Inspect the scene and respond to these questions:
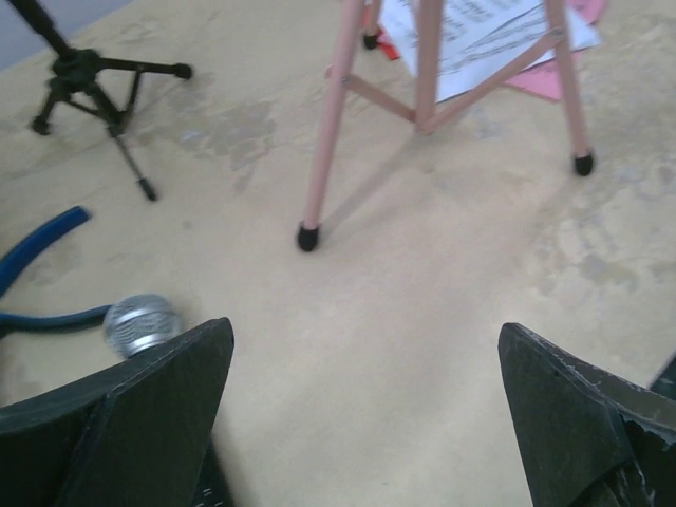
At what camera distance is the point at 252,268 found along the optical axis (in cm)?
40.5

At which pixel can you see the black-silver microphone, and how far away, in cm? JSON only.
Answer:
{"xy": [142, 324], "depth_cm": 34.5}

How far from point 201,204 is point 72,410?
14.94 inches

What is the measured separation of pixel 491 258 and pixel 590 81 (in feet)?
0.784

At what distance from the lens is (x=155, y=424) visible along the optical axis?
10.3cm

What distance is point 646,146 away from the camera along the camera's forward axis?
1.337 ft

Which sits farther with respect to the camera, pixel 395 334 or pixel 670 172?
pixel 670 172

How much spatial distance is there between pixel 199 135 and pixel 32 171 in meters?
0.168

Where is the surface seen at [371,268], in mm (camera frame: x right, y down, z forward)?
(29, 13, 390)

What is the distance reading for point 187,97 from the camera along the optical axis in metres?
0.510

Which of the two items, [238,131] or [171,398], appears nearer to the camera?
[171,398]

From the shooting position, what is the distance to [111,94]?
52.6 centimetres

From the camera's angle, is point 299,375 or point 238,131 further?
point 238,131

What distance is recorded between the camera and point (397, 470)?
1.043 feet

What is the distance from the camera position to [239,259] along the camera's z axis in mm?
411

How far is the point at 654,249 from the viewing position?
362 millimetres

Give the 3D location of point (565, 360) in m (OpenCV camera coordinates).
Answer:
(0.053, 0.025, 0.100)

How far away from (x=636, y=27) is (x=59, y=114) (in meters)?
0.643
